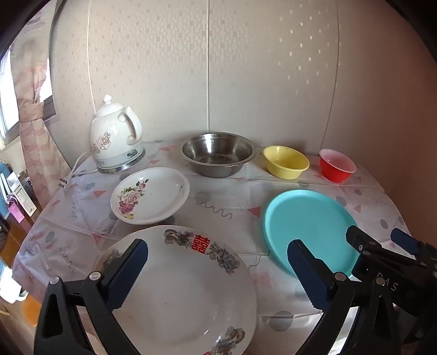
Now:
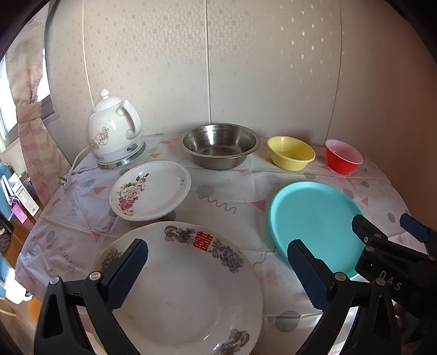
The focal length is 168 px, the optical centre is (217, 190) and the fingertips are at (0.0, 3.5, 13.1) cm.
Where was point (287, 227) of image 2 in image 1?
[281, 231]
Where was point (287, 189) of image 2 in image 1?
[281, 196]
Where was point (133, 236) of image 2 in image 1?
[133, 237]
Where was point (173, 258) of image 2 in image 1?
[171, 260]
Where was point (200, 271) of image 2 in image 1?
[198, 272]
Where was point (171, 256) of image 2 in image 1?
[170, 258]
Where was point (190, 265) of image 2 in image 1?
[188, 266]
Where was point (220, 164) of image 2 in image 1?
[218, 172]
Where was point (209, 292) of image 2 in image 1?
[206, 293]
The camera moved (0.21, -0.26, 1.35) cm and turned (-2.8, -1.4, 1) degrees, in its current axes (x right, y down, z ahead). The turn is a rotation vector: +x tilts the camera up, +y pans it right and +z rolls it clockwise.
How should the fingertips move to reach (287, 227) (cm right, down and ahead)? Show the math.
In image 1: (281, 231)
Lens distortion: small
Corrected for the turn = (281, 231) rotated by (2.8, 1.4, -1) degrees = (286, 222)
Disparity in y = 222 - 227 = -5 px, too small to triangulate
Depth: about 23.9 cm
Right of the camera: about 10.7 cm
Down from the camera: about 5.6 cm
From the fingertips = (right, down, depth) - fingertips = (10.7, 5.6, 23.9) - (0.0, 3.5, 13.1) = (10.7, 2.1, 10.8) cm
Would closing now pinch that exact spot? no
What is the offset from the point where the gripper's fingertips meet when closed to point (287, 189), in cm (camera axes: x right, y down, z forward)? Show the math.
In image 1: (281, 196)
Lens distortion: small
Corrected for the turn = (281, 196) rotated by (2.8, 1.4, -1) degrees = (286, 187)
Disparity in y = 187 - 189 = -2 px, too small to triangulate
Depth: about 29.1 cm
Right of the camera: about 12.8 cm
Down from the camera: about -0.3 cm
From the fingertips = (right, down, depth) - fingertips = (12.8, -0.3, 29.1) - (0.0, 3.5, 13.1) = (12.8, -3.8, 16.0) cm
Would closing now pinch that exact spot? no
